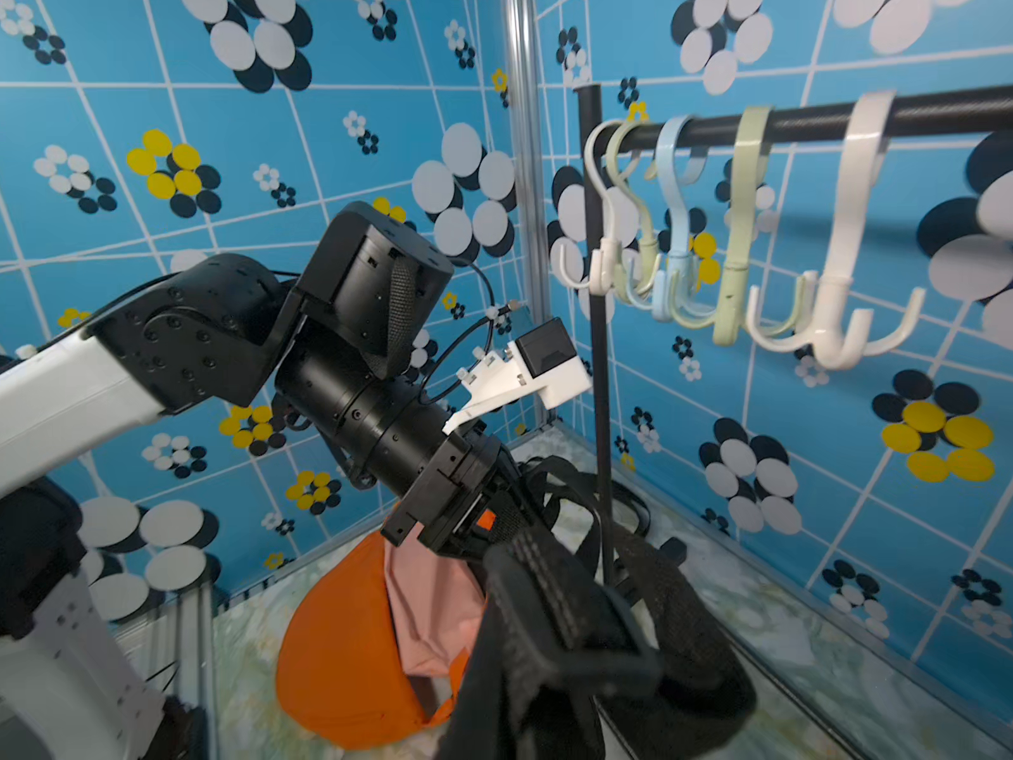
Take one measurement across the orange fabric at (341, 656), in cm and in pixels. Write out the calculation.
Actual size: about 16.6 cm
Edges: (276, 686), (394, 633)
Apparent size = sqrt((394 - 276)^2 + (686 - 633)^2) = 129 px
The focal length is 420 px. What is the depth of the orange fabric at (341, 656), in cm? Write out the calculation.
Depth = focal length * actual size / apparent size = 420 * 16.6 / 129 = 54.0 cm
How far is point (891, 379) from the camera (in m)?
0.45
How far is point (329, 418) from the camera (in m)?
0.25
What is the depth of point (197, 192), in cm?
55.5
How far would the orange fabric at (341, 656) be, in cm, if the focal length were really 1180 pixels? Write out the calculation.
Depth = focal length * actual size / apparent size = 1180 * 16.6 / 129 = 151.8 cm
